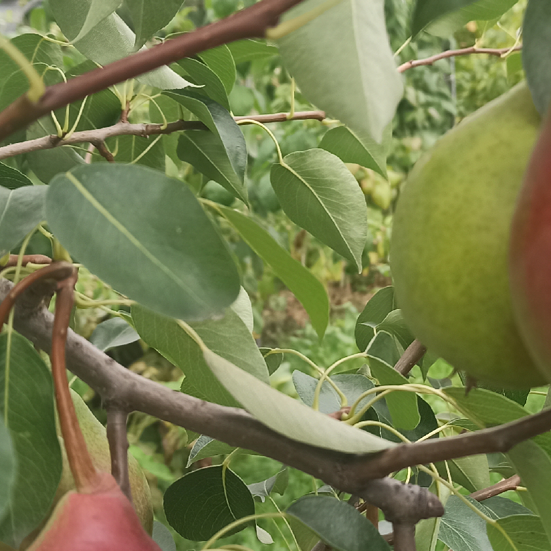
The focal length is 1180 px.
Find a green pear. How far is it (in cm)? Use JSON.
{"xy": [469, 241], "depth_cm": 27.8}
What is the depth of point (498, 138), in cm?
28.6
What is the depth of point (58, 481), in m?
0.358
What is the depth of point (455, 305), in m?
0.283
